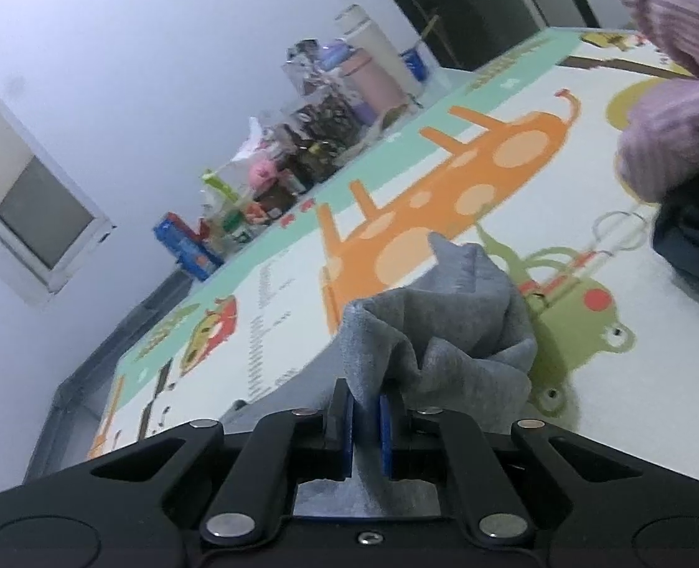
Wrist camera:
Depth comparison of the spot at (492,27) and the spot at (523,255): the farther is the spot at (492,27).
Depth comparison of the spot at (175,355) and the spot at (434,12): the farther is the spot at (434,12).
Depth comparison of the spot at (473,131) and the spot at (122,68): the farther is the spot at (122,68).
